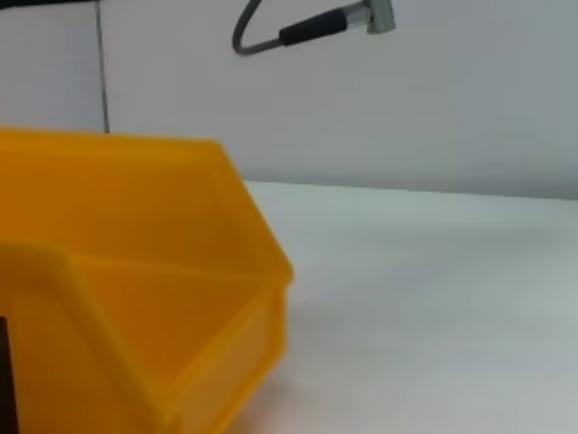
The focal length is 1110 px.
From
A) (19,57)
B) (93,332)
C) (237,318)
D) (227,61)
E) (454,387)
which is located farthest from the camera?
(227,61)

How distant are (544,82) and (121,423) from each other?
0.48 m

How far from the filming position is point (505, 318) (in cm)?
60.7

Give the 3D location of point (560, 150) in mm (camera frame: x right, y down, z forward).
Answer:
(196, -48, 796)

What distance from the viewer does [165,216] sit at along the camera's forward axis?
51.4 centimetres

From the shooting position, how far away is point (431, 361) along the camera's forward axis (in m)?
0.56

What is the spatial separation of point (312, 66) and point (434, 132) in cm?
10.3

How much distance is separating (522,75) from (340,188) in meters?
0.16

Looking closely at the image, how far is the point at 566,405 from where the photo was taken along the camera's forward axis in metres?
0.52

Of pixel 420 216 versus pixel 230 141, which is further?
pixel 230 141

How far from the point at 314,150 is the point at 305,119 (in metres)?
0.03

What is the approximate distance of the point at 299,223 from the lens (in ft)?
2.50

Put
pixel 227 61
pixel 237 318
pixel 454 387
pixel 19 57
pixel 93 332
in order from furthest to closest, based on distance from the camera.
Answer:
pixel 227 61
pixel 19 57
pixel 454 387
pixel 237 318
pixel 93 332

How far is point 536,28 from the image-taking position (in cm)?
77.1

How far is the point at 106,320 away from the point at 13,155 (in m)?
0.17

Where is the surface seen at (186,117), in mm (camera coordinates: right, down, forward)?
(-79, -77, 862)

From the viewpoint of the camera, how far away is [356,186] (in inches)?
33.16

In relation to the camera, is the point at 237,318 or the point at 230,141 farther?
the point at 230,141

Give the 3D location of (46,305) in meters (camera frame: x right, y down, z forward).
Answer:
(-0.085, 0.031, 0.394)

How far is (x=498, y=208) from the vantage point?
2.532 feet

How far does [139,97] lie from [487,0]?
279mm

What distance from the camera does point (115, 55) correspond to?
2.817ft
